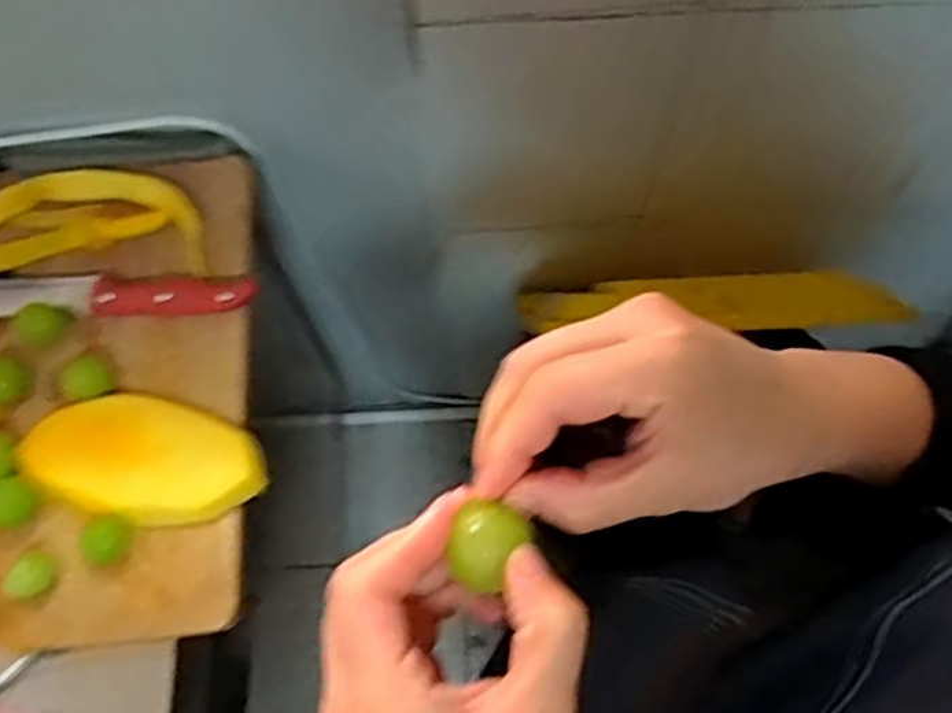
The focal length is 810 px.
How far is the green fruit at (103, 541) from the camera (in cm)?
50.1
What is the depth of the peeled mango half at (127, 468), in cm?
51.3
